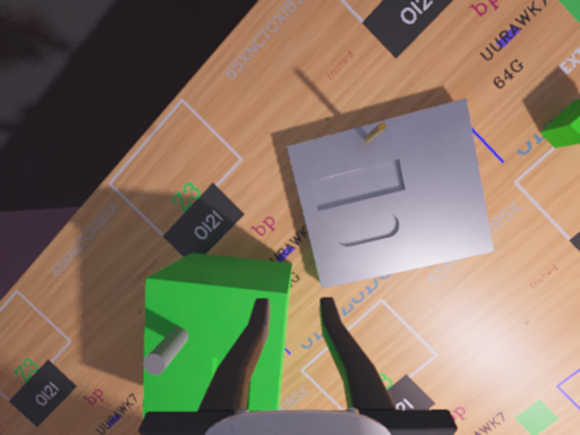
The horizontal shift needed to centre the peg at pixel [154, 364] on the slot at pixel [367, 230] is 18 centimetres.
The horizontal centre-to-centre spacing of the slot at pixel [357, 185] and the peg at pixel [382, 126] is 5 centimetres.
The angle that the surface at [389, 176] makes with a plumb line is 90°.
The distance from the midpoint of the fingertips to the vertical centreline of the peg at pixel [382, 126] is 13 centimetres.
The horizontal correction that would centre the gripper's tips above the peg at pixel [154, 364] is 11 centimetres.
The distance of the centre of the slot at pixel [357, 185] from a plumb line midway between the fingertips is 9 centimetres.
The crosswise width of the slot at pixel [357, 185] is 3 centimetres.
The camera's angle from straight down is 7°.
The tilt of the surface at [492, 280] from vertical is 90°.
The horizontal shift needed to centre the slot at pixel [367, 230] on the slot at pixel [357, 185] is 5 centimetres.
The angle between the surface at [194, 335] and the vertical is 89°.
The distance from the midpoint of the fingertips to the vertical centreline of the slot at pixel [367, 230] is 7 centimetres.
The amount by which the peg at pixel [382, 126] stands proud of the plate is 4 centimetres.
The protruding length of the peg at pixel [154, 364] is 3 centimetres.
